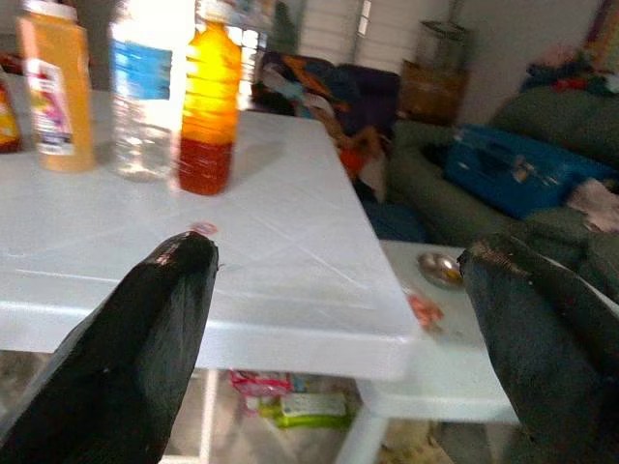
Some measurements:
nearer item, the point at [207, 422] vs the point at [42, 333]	point at [42, 333]
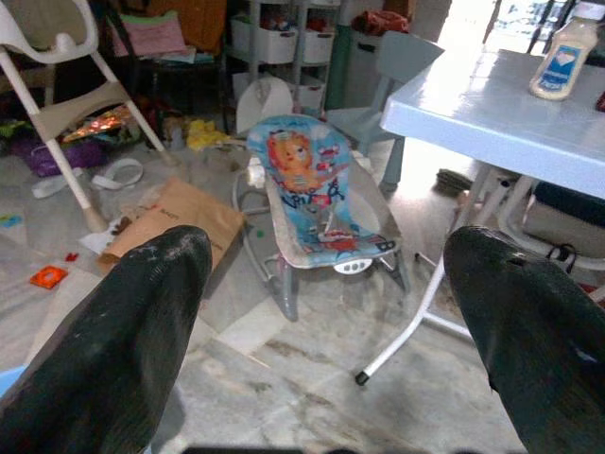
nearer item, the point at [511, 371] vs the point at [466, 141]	point at [511, 371]
